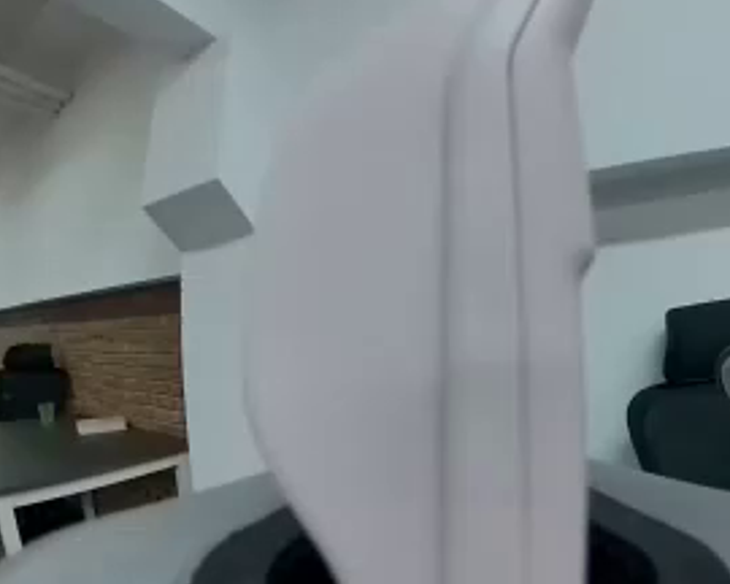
[request] Compute the depth of the spot at (147, 136) in camera coordinates.
[reply] 5.8 ft
[request] closer to camera: the spot at (106, 106) or the spot at (647, 360)?
[reply] the spot at (647, 360)
[request] The spot at (168, 250) from the spot at (147, 136), distance?
[reply] 2.0 ft
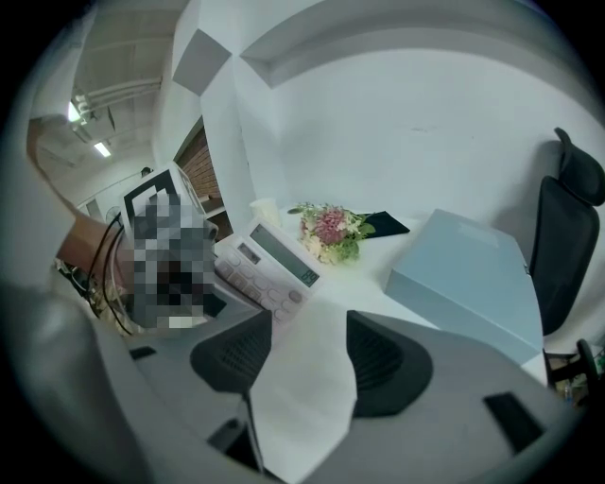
[request] Compute the depth of the spot at (263, 250) in camera coordinates.
[reply] 0.5 ft
[request] closer to camera: the spot at (392, 159) or the spot at (275, 324)?
[reply] the spot at (275, 324)
[request] The spot at (374, 167) from the spot at (275, 324), distance?
[reply] 1.8 ft
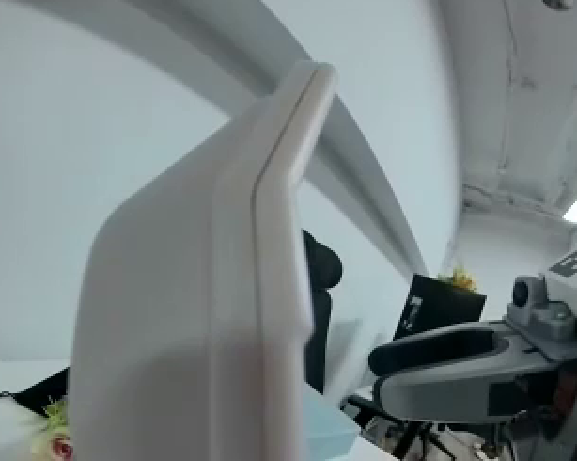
[request] Compute the depth of the spot at (421, 213) in camera coordinates.
[reply] 6.1 ft
[request] closer to camera: the spot at (399, 125) or the spot at (265, 74)?
[reply] the spot at (265, 74)
[request] The spot at (408, 149) from the spot at (265, 74), distance?
[reply] 2.9 ft
